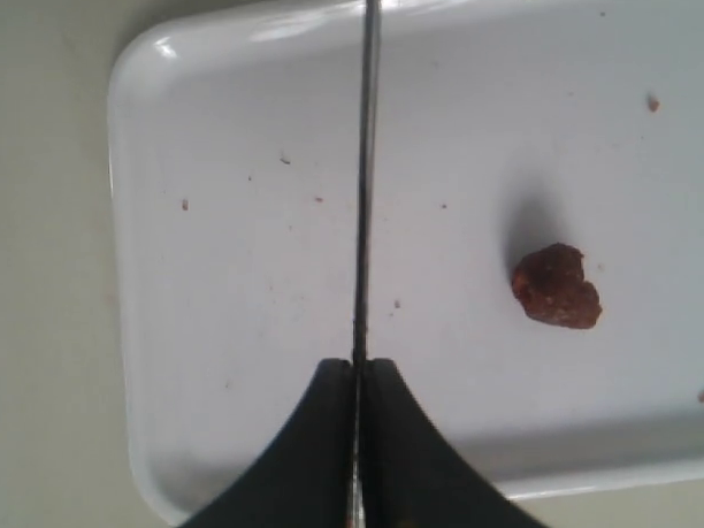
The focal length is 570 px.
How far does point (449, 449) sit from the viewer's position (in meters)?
0.084

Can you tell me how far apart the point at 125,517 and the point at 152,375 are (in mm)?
52

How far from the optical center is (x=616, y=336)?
20.5cm

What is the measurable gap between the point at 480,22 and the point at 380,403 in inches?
7.25

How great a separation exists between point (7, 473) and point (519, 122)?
9.51 inches

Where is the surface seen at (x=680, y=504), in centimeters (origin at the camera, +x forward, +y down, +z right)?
(19.7, 8.2, 11.2)

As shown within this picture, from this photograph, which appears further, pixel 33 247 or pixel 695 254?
pixel 33 247

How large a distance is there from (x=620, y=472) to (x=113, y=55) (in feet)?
0.840

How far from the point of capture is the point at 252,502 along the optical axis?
6.9 centimetres

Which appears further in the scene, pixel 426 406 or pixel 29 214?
pixel 29 214

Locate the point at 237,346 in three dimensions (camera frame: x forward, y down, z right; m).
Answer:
(0.221, 0.032, -0.044)

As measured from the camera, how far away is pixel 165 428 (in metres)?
0.219

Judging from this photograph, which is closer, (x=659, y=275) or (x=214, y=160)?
(x=659, y=275)

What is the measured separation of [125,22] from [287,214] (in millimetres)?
113

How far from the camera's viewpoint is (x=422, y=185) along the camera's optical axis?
220 mm

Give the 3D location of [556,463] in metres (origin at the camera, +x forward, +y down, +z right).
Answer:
(0.201, 0.069, 0.071)

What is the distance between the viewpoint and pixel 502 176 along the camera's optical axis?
21.7cm

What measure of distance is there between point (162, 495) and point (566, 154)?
0.645 feet

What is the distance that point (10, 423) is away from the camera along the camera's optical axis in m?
0.228

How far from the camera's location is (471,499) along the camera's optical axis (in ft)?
0.231

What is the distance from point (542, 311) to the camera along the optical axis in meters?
0.193
